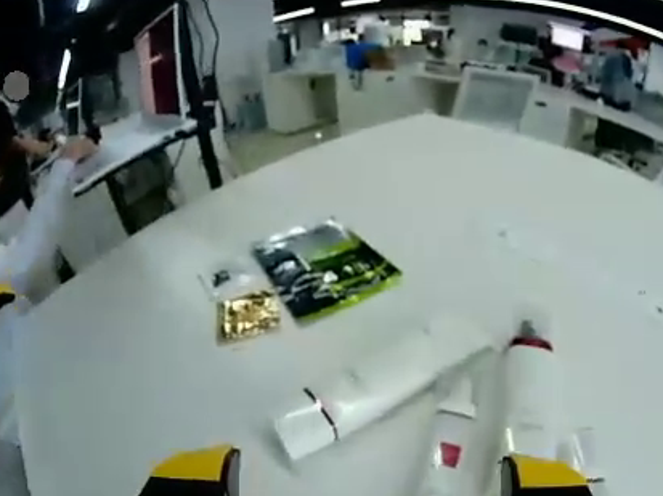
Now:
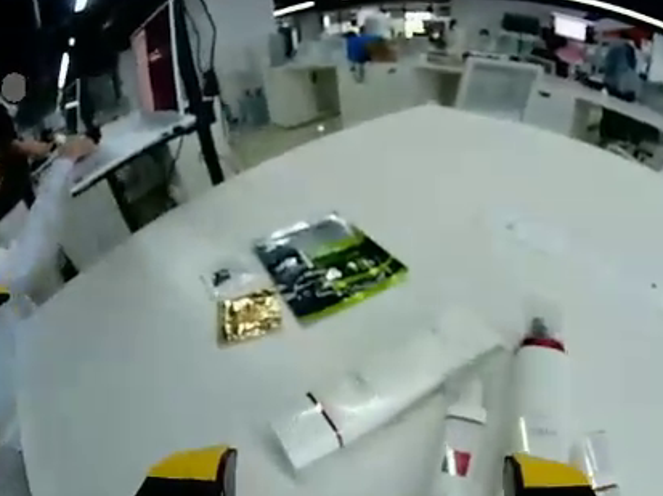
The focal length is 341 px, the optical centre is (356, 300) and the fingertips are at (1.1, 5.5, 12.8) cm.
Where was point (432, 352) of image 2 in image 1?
[424, 351]
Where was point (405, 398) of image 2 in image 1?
[398, 395]
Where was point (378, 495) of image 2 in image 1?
[371, 486]
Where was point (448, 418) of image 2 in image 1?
[439, 413]
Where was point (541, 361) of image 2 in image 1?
[530, 361]
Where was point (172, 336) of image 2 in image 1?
[171, 335]
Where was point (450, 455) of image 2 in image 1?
[438, 446]
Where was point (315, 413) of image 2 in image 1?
[314, 410]
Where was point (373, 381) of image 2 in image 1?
[367, 377]
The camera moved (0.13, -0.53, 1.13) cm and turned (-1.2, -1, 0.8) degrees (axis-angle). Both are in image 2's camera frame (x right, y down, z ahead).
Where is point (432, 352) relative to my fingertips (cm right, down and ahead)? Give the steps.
Match in image 1: (424, 351)
Lens distortion: small
With the camera's turn undone = (424, 351) rotated by (1.2, 1, -0.8) degrees = (431, 343)
Parallax in y = 343 − 352 = -9 px, too small to triangulate
Depth by eye ≈ 24.5 cm
Right of the camera ≈ 5.6 cm
Down from the camera ≈ 3.8 cm
From the fingertips = (right, down, depth) − fingertips = (5.6, 3.8, 24.5) − (1.1, 5.5, 12.8) = (4.5, -1.7, 11.7) cm
Between the fingers? no
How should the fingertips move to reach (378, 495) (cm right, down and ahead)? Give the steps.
Match in image 1: (371, 486)
Lens distortion: too large to triangulate
Depth by eye ≈ 19.0 cm
Right of the camera ≈ 1.4 cm
Down from the camera ≈ 12.4 cm
From the fingertips = (right, down, depth) − fingertips = (1.4, 12.4, 19.0) − (1.1, 5.5, 12.8) = (0.3, 6.9, 6.2) cm
Between the fingers? no
